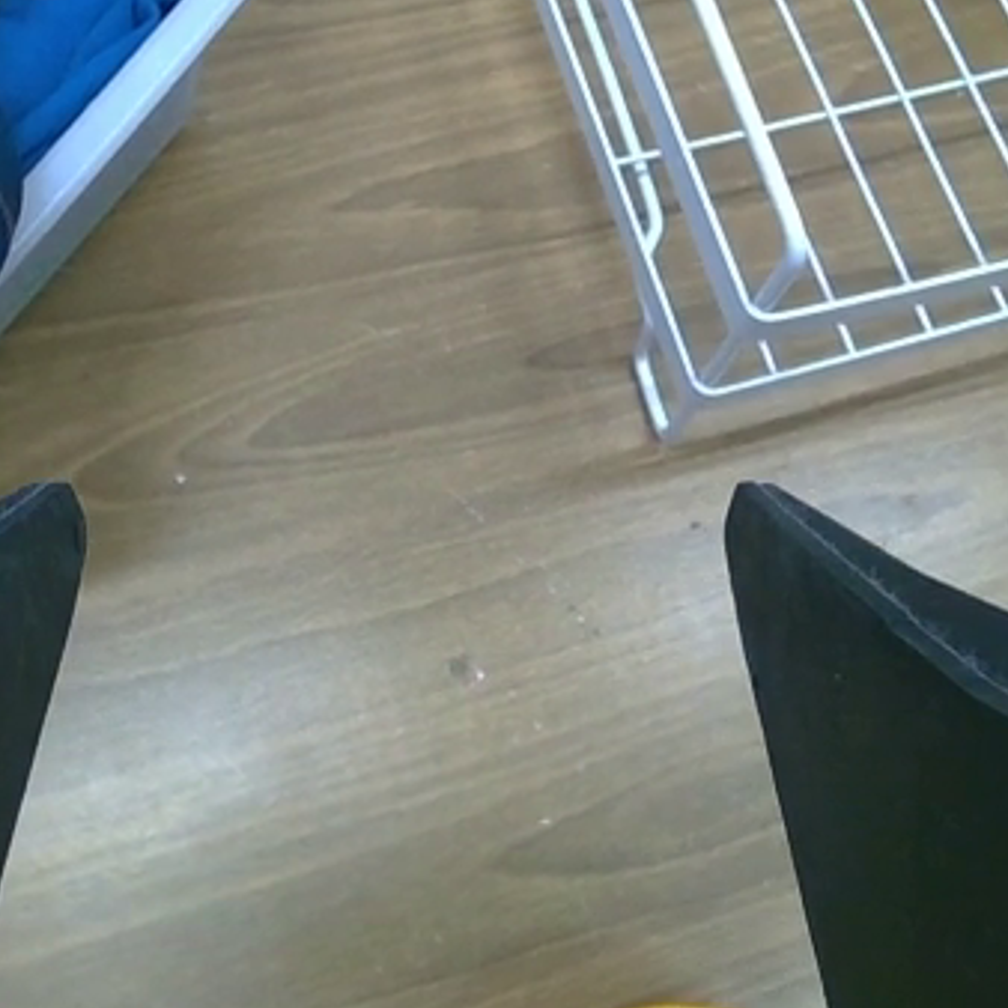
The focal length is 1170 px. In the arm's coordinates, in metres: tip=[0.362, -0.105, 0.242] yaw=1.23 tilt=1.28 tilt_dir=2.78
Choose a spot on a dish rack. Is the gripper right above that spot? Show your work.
Dish rack: at (902, 105)
Going straight down, the gripper lands at: (380, 720)
Offset right in the image ≈ 0.193 m
Offset up in the image ≈ 0.224 m
Image right, in the arm's axes = (cos(yaw), sin(yaw)) = (cos(1.23), sin(1.23)) = (0.334, 0.942)
Image up, in the arm's axes = (-sin(yaw), cos(yaw)) = (-0.942, 0.334)
Move = offset right * image right + offset up * image up = 0.193 * (0.334, 0.942) + 0.224 * (-0.942, 0.334) = (-0.147, 0.257) m
Target = tip + move = (0.362, -0.105) + (-0.147, 0.257) = (0.215, 0.152) m
Length of the move = sqrt((-0.147)^2 + 0.257^2) = 0.296 m
Lined up (within 0.02 m)? 0.296 >= 0.02, so no
